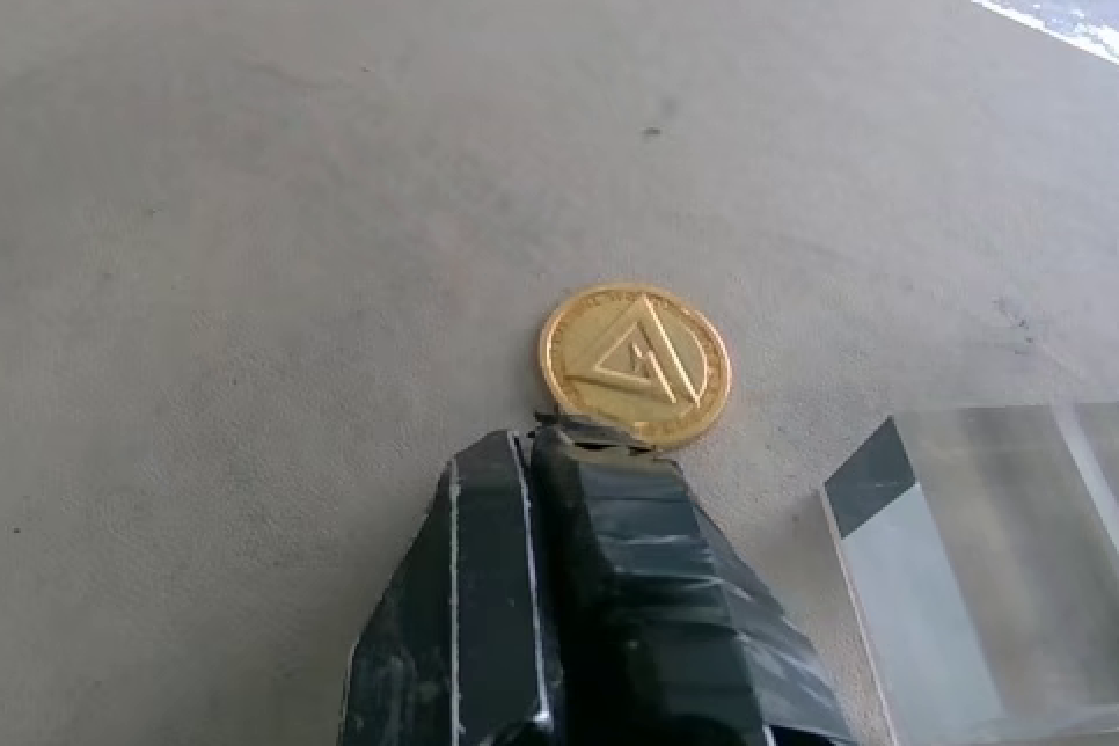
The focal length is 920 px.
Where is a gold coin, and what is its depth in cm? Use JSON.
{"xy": [631, 355], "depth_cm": 11.4}
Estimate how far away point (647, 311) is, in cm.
11.8
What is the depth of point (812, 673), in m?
0.062
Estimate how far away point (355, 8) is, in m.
0.150
